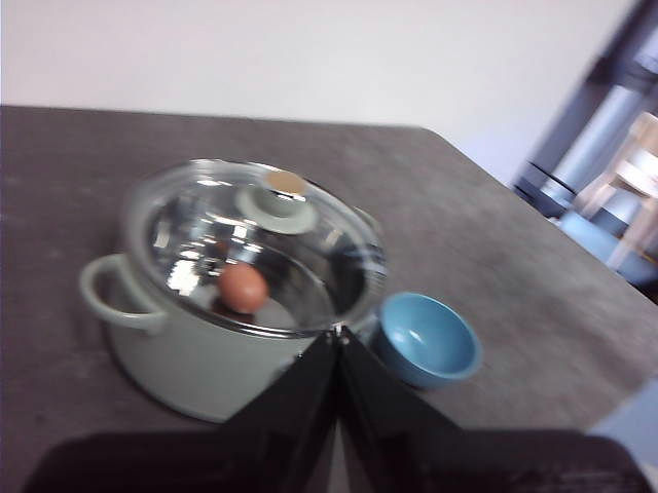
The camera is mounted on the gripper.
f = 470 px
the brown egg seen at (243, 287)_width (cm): 5.0
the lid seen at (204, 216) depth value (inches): 18.8
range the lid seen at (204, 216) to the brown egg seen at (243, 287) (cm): 8.4
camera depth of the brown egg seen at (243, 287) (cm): 46.7
